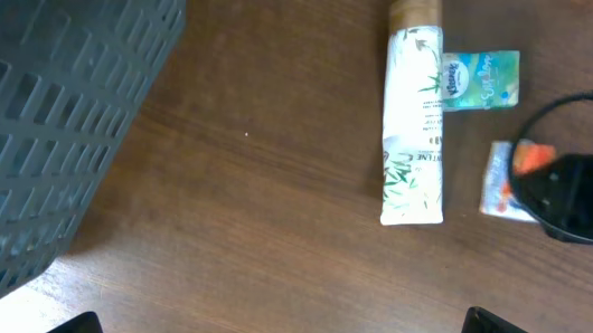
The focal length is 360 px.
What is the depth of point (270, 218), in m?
0.380
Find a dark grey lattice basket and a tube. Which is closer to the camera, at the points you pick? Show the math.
Dark grey lattice basket: at (44, 66), depth: about 19.9 cm
Tube: at (412, 94), depth: about 33.2 cm
Depths: 19.9 < 33.2
Closer to the camera: dark grey lattice basket
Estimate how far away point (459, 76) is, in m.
0.342
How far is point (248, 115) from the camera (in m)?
0.374
